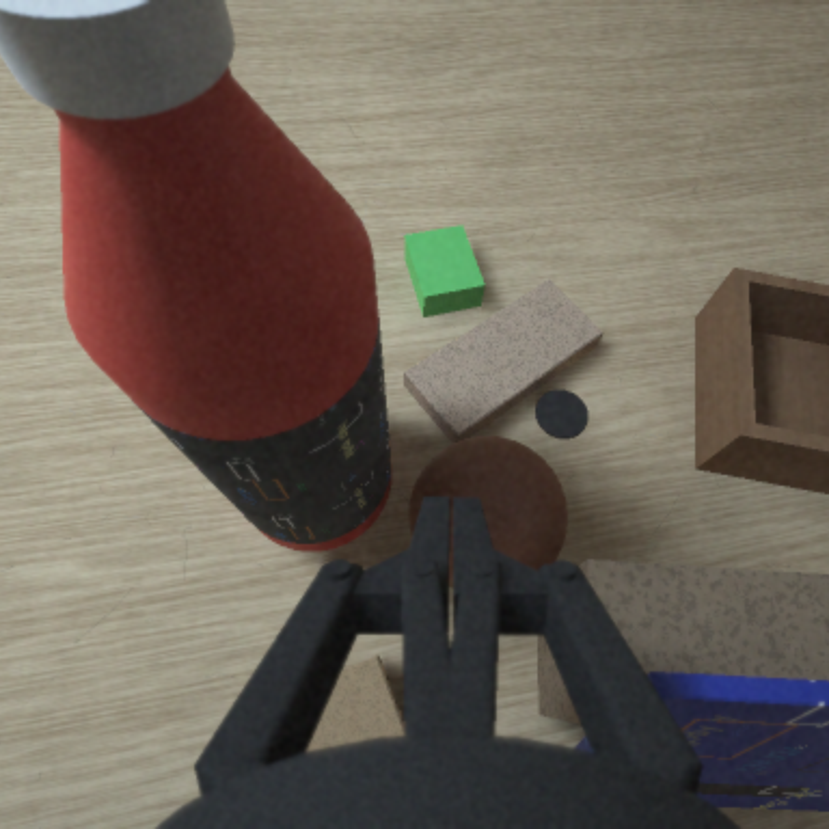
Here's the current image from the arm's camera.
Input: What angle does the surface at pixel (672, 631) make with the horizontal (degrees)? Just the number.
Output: 0
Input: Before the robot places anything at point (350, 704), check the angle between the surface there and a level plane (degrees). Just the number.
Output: 0
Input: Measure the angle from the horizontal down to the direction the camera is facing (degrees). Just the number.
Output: 65
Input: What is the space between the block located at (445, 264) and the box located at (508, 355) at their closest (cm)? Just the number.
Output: 1.4
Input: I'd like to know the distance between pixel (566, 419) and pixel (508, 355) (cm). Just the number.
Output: 4.1
